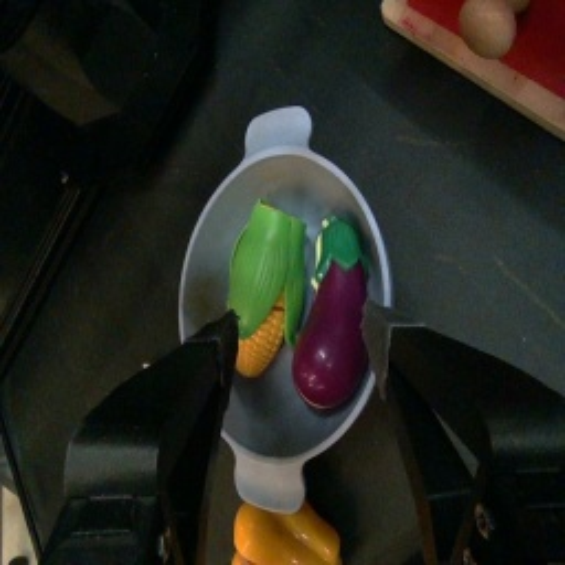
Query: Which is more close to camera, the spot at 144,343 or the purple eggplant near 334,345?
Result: the purple eggplant near 334,345
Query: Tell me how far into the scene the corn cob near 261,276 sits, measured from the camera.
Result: 19.8cm
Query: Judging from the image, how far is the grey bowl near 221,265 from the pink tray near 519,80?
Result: 18.1cm
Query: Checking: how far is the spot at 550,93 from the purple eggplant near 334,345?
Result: 13.9cm
